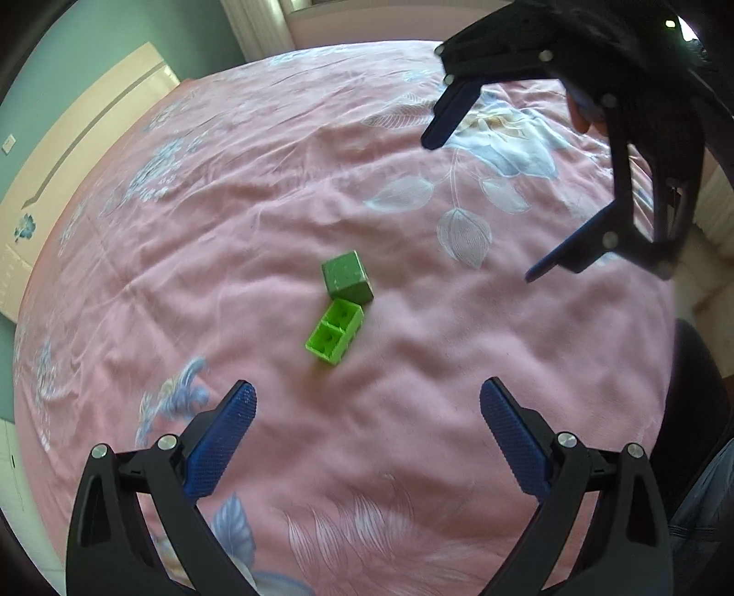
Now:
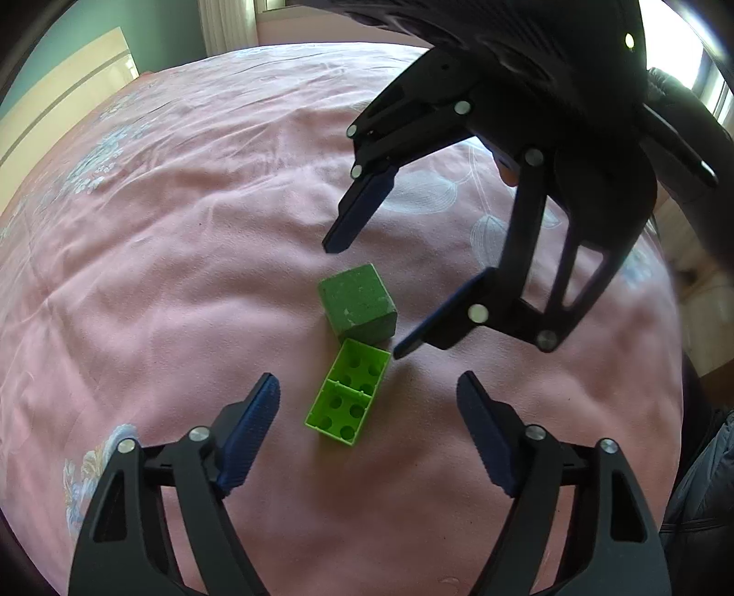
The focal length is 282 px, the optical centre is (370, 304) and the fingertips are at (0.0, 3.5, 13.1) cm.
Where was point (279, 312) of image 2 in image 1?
[301, 283]
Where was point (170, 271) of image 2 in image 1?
[231, 260]
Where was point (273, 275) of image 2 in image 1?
[299, 260]
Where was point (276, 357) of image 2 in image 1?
[296, 311]
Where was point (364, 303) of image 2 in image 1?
[346, 276]
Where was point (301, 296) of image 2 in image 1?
[315, 273]
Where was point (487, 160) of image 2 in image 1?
[468, 159]
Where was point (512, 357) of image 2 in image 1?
[457, 315]
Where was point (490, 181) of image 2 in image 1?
[464, 178]
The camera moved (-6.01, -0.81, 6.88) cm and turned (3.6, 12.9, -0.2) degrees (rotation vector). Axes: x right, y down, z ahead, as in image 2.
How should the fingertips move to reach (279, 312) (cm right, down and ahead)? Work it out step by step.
In image 1: (301, 283)
Lens distortion: small
Without the rotation = (301, 283) rotated by (-3.6, -12.9, 0.2) degrees = (229, 299)
Shift in x = 229 - 279 = -50 px
Pixels from centre = 229 - 370 = -141 px
Depth = (focal length · move right - pixels from centre · move ahead) / shift = (282 · (-6.01) - (-141) · 6.88) / (-50) = (-1694.82 - (-970.08)) / (-50) = -724.74 / (-50) = 14.5 cm
Right of the camera ≈ -4.8 cm
Down from the camera ≈ 0.4 cm
Offset = (right, down, depth) - fingertips = (-4.8, 0.4, 14.5) - (0.0, 3.5, 13.1) = (-4.8, -3.1, 1.4) cm
If I closed now, would that point be between the fingertips? no
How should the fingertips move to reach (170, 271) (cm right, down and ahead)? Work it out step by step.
In image 1: (231, 260)
Lens distortion: too large to triangulate
Depth ≈ 15.3 cm
Right of the camera ≈ -13.3 cm
Down from the camera ≈ -2.2 cm
Offset = (right, down, depth) - fingertips = (-13.3, -2.2, 15.3) - (0.0, 3.5, 13.1) = (-13.3, -5.7, 2.2) cm
If I closed now, would that point be between the fingertips? no
